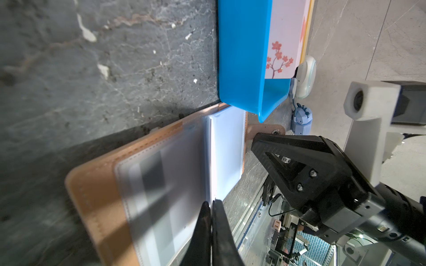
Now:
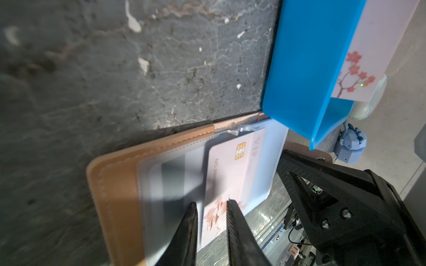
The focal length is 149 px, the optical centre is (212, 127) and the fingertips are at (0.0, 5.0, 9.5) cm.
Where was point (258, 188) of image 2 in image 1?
[230, 172]
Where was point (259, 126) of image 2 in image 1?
[220, 114]
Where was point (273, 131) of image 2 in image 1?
[233, 117]
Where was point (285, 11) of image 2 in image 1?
[221, 14]
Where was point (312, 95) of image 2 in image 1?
[252, 78]
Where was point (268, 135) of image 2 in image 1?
[230, 121]
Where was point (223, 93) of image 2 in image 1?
[183, 88]
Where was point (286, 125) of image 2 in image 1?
[240, 106]
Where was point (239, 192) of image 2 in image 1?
[215, 179]
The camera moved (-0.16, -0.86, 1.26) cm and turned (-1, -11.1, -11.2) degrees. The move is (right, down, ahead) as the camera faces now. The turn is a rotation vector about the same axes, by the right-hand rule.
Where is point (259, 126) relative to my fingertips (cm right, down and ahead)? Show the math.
Same point in image 1: (220, 114)
Lens distortion: small
Corrected for the turn = (220, 114) rotated by (1, 11.1, 11.2) degrees = (252, 116)
Disparity in y = 116 - 126 = -10 px
Pixels from centre = 116 - 127 = -11 px
Depth = (focal length * move down - pixels from centre * move ahead) / disparity = (149 * (-0.86) - (-11) * 1.26) / (-10) = (-128.14 - (-13.86)) / (-10) = -114.28 / (-10) = 11.4 cm
Right of the camera = (x - centre x) * depth / focal length = (259 - 212) * 11.4 / 149 = 3.6 cm
Down from the camera = (y - centre y) * depth / focal length = (126 - 127) * 11.4 / 149 = -0.1 cm
Offset = (right, down, depth) - fingertips = (3.6, -0.1, 11.4) - (0.0, 5.0, 9.5) = (3.6, -5.1, 1.9) cm
Is that point where the fingertips would close? no
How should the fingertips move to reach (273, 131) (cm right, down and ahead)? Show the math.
Same point in image 1: (233, 117)
Lens distortion: small, but non-square pixels can throw off triangulation
Estimated depth ≈ 12.2 cm
Right of the camera = (x - centre x) * depth / focal length = (273 - 212) * 12.2 / 149 = 5.0 cm
Down from the camera = (y - centre y) * depth / focal length = (131 - 127) * 12.2 / 149 = 0.3 cm
Offset = (right, down, depth) - fingertips = (5.0, 0.3, 12.2) - (0.0, 5.0, 9.5) = (5.0, -4.7, 2.7) cm
Is that point where the fingertips would close? no
